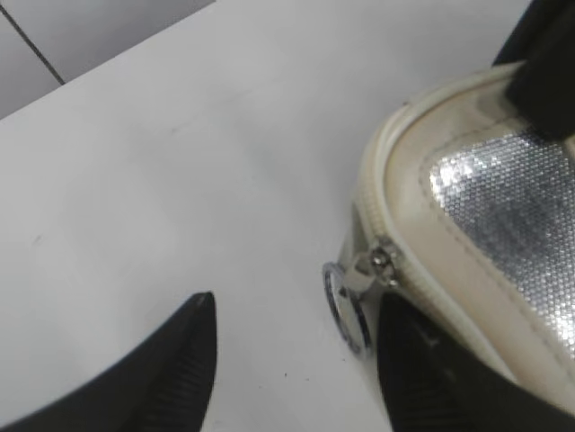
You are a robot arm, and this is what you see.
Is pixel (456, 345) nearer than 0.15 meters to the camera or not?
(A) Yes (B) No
A
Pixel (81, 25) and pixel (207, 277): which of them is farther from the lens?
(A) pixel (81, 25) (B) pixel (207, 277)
A
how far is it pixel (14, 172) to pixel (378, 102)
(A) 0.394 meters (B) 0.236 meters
B
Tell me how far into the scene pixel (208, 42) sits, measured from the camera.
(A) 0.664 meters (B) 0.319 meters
B
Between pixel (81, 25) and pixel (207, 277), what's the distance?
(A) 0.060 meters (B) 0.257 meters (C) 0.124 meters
B
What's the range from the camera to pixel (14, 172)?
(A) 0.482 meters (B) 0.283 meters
B
